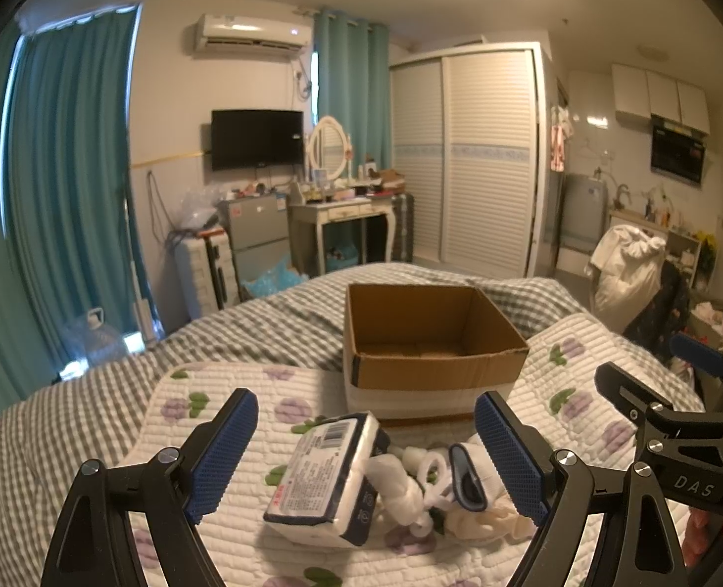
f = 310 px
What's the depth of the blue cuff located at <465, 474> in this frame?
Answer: 20.3 centimeters
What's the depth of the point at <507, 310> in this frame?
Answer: 54.2 centimeters
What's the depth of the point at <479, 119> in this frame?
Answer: 198.9 centimeters
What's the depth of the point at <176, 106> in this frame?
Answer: 143.2 centimeters
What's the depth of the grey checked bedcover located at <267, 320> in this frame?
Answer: 54.4 centimeters
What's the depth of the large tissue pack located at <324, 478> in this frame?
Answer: 20.1 centimeters
